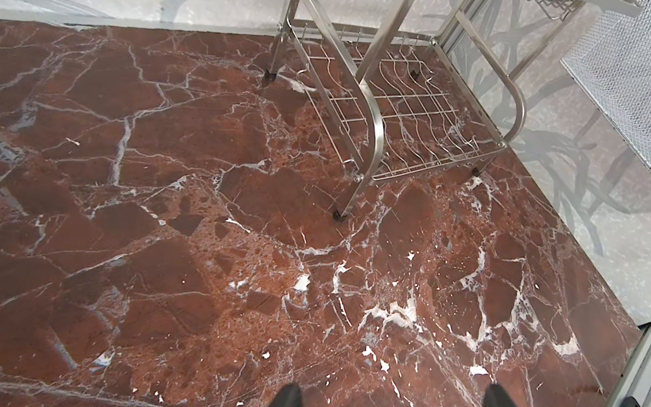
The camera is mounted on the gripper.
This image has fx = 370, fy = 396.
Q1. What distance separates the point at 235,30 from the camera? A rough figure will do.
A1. The point at 235,30 is at a depth of 0.59 metres.

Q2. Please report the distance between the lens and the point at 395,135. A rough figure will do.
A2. The camera sees the point at 395,135 at a depth of 0.61 metres.

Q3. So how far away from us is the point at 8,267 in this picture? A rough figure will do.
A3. The point at 8,267 lies at roughly 0.35 metres from the camera.

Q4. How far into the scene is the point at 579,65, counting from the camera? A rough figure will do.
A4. The depth of the point at 579,65 is 0.56 metres.

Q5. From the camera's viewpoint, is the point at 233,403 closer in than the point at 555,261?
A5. yep

